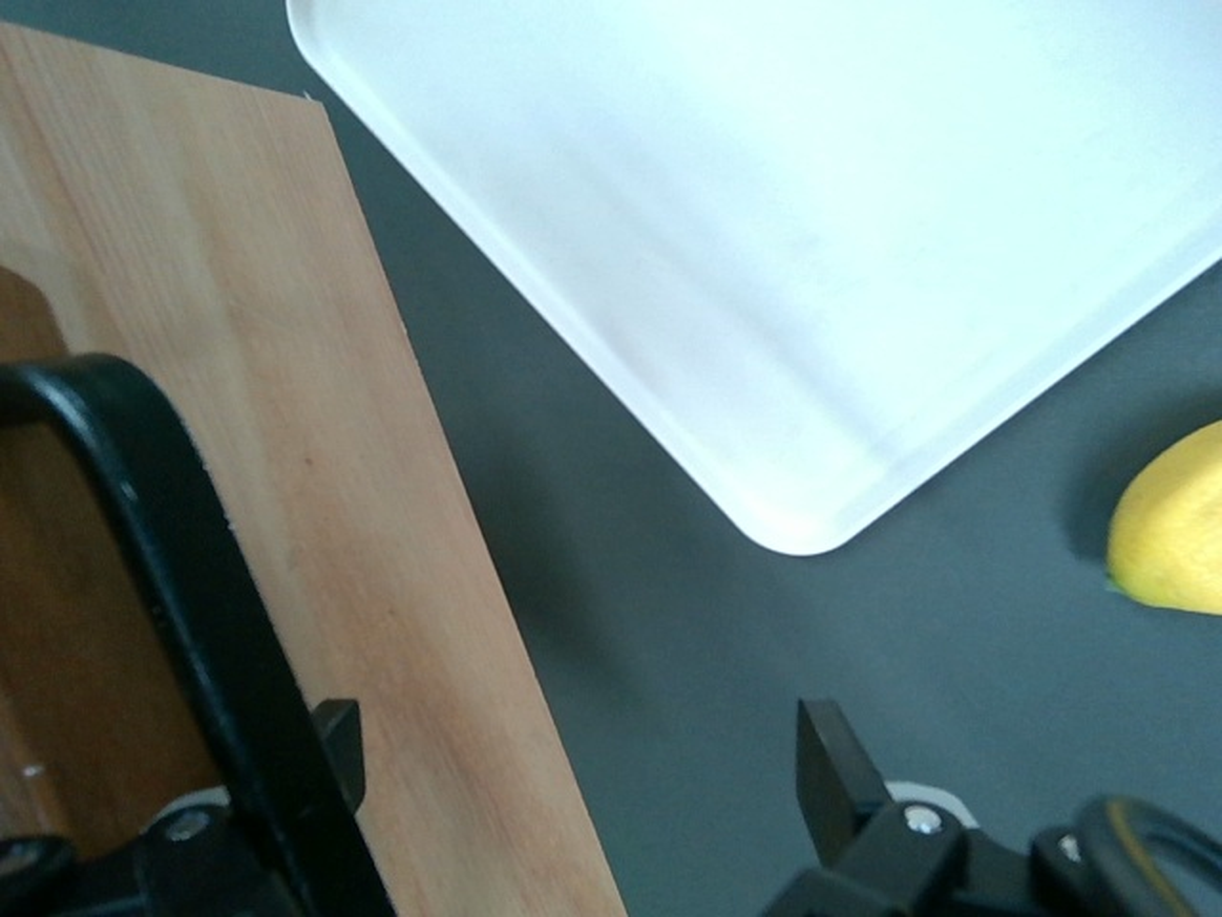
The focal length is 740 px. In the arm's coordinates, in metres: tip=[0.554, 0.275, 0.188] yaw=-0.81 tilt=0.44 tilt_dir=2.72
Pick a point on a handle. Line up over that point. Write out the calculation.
Handle: at (172, 554)
Where the gripper would land: (778, 456)
Offset right in the image ≈ -0.028 m
Offset up in the image ≈ 0.057 m, after correcting for the viewing angle (in raw pixels, the point is below the landing spot)
Image right, in the arm's axes = (cos(yaw), sin(yaw)) = (cos(-0.81), sin(-0.81)) = (0.689, -0.724)
Image up, in the arm's axes = (-sin(yaw), cos(yaw)) = (0.724, 0.689)
Move = offset right * image right + offset up * image up = -0.028 * (0.689, -0.724) + 0.057 * (0.724, 0.689) = (0.022, 0.060) m
Goal = tip + move = (0.554, 0.275) + (0.022, 0.060) = (0.576, 0.335) m
Distance to move = sqrt(0.022^2 + 0.060^2) = 0.064 m
Lined up before the move (within 0.02 m)? 0.064 >= 0.02, so no
